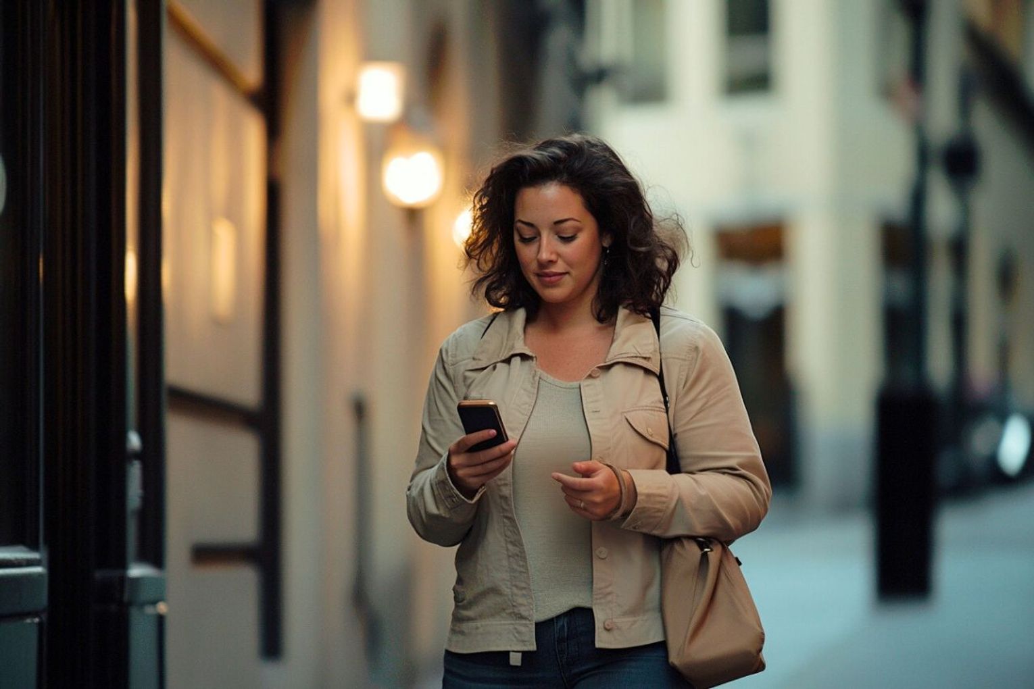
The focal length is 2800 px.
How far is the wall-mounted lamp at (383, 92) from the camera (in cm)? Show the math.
Opposite edges: (380, 61), (380, 123)
True span ≈ 28.9 cm
Apparent span = 123 − 61 = 62 px
Distance = focal length × true span ÷ apparent span = 2800 × 28.9 ÷ 62 = 1305.2 cm
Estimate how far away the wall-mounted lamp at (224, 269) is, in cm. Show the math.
Opposite edges: (224, 217), (224, 322)
True span ≈ 36.3 cm
Apparent span = 322 − 217 = 105 px
Distance = focal length × true span ÷ apparent span = 2800 × 36.3 ÷ 105 = 968.0 cm
